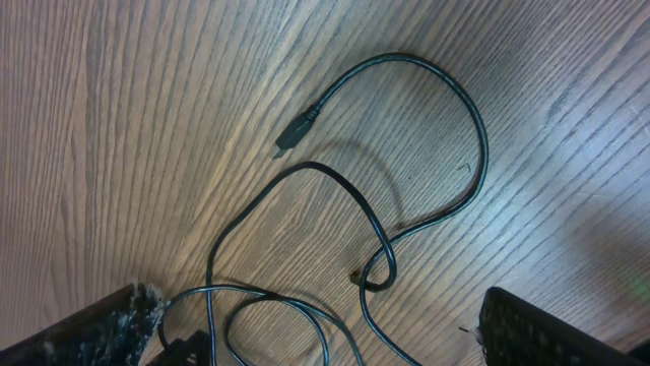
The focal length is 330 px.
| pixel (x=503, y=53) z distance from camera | 19.0 cm |
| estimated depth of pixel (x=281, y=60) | 21.4 cm |
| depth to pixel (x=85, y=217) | 31.3 cm |
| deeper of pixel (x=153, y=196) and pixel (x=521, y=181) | Pixel (x=153, y=196) |
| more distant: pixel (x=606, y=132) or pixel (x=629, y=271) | Pixel (x=629, y=271) |
